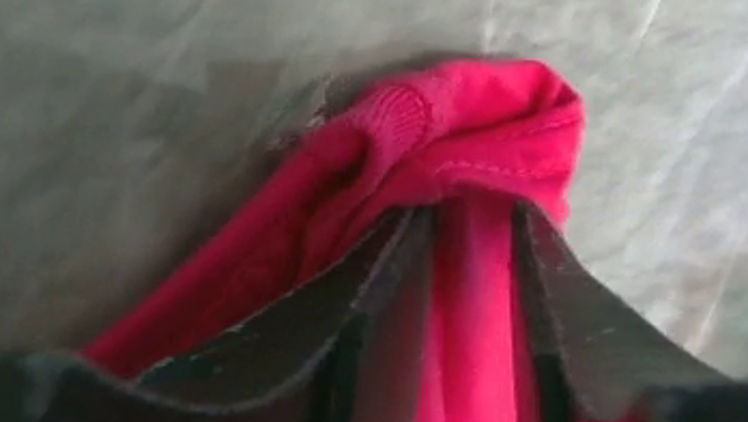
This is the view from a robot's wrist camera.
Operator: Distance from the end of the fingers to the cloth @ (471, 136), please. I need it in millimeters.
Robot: about 14 millimeters
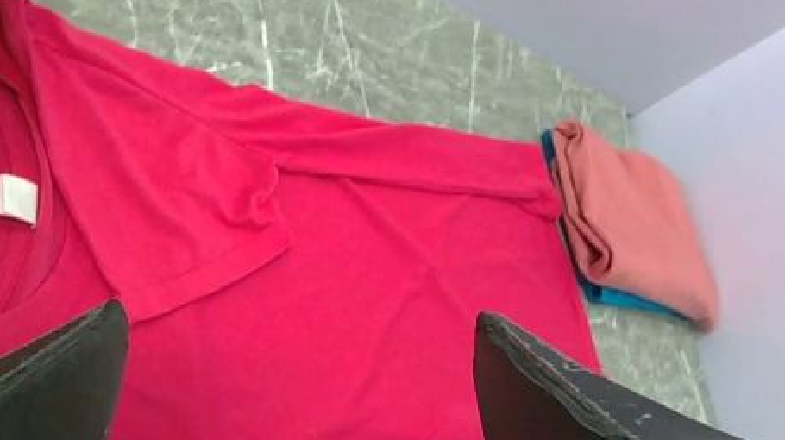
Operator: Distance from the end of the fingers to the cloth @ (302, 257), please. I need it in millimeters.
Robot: about 377 millimeters
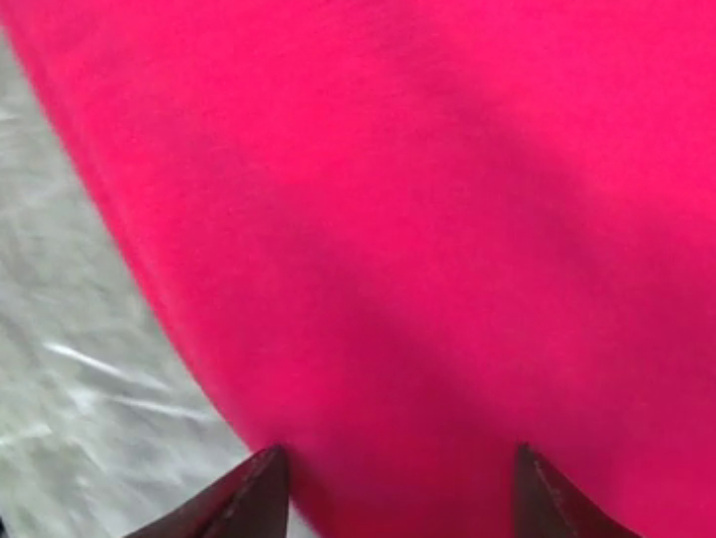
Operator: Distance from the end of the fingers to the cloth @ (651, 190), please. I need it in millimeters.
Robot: about 68 millimeters
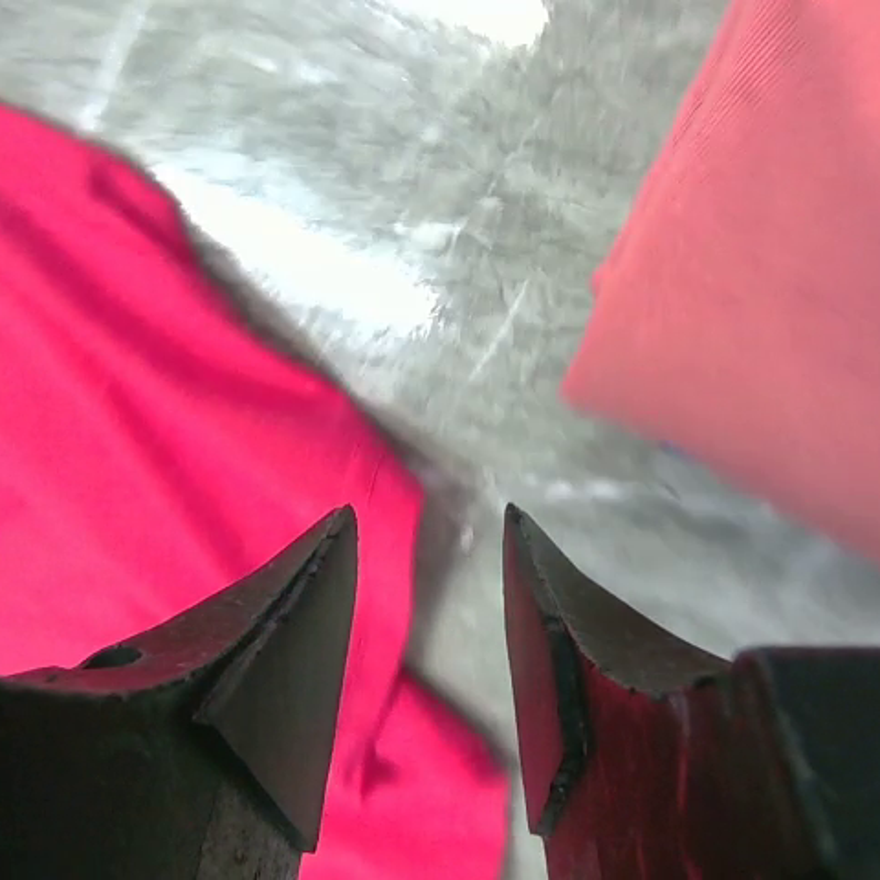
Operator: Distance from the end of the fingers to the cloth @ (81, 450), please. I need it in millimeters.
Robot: about 142 millimeters
